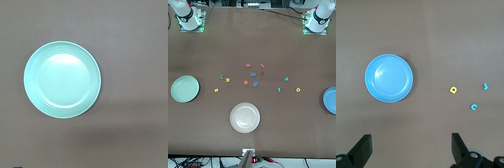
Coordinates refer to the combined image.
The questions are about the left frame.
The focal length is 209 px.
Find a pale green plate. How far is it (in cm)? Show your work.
Position in the image: (62, 79)
Endpoints: (23, 79), (101, 79)
Apparent size = 101 - 23 = 78 px
Actual size ≈ 20.1 cm
Depth = focal length * actual size / apparent size = 209 * 20.1 / 78 = 53.9 cm
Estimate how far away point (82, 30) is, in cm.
53.9
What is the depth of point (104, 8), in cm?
52.9
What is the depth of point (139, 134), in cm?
57.4
